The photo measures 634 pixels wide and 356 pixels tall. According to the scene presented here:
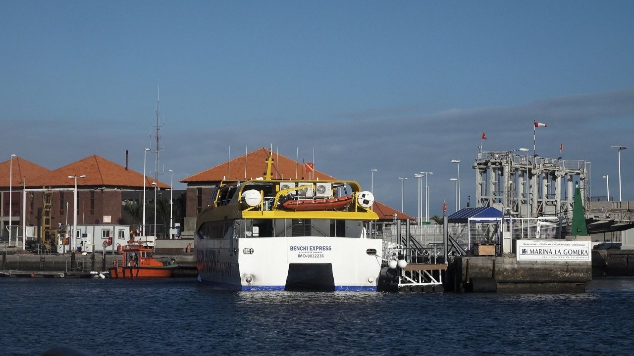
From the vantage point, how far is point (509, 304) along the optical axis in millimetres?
31172

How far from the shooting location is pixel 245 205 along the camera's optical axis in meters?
34.2

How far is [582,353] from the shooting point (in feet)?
68.8

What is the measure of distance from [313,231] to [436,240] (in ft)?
82.8

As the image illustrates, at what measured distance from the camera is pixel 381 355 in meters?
20.5

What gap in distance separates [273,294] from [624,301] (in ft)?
48.2

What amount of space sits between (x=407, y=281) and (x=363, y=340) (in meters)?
15.2

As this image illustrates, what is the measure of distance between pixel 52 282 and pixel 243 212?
70.6 feet

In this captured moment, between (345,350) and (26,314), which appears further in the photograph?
(26,314)

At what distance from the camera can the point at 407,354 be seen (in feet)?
67.9

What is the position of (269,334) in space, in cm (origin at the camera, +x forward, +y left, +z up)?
(2342, 133, -442)

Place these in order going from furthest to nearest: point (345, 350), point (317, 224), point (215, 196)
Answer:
point (215, 196)
point (317, 224)
point (345, 350)

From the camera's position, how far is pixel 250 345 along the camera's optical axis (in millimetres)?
21734

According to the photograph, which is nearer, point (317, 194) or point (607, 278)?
point (317, 194)

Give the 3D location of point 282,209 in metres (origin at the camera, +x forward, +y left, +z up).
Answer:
(33.81, 1.40, -1.30)

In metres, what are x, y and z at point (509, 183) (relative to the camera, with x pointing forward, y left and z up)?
(75.38, -17.49, -0.47)

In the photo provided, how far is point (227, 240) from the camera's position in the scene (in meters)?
35.6

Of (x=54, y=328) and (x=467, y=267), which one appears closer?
(x=54, y=328)

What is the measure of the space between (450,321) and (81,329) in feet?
37.7

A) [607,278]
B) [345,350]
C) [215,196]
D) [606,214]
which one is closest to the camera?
[345,350]

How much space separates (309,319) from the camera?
86.6ft

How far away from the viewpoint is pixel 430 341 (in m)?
22.6

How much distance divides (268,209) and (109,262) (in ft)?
102
